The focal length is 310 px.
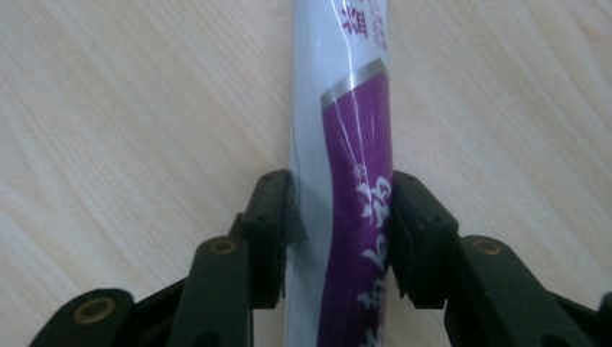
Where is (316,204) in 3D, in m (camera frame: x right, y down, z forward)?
(0.003, 0.008, 0.083)

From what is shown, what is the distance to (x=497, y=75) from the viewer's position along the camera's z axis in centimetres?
11.9

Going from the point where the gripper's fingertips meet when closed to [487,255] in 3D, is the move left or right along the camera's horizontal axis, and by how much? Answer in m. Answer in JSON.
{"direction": "right", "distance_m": 0.029}

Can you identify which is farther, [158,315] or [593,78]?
[593,78]

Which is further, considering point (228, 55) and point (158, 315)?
point (228, 55)

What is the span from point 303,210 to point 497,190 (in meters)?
0.082

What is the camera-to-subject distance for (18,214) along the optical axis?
0.120m

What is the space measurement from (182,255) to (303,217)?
0.201ft

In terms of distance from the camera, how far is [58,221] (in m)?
0.120

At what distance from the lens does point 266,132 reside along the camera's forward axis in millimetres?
120

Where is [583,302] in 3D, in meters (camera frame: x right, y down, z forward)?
(0.108, 0.050, 0.121)

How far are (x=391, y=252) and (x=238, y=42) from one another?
0.304 feet

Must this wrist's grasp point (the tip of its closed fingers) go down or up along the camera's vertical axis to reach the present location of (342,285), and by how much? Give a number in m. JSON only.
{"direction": "down", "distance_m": 0.021}

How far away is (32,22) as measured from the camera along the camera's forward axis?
11.9 cm

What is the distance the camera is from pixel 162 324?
0.061 meters

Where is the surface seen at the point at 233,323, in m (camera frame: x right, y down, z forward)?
(-0.011, 0.023, 0.049)

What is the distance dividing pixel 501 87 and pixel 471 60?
0.051 feet

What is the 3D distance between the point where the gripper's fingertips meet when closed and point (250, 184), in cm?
3.1

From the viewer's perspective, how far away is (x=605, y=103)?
11.9 cm

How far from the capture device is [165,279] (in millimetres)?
121

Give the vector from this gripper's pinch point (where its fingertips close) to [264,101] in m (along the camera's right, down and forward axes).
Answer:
(-0.024, -0.034, 0.007)

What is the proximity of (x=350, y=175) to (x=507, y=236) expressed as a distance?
8.2cm

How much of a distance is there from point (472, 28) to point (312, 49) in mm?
76

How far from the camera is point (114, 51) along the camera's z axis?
11.9cm
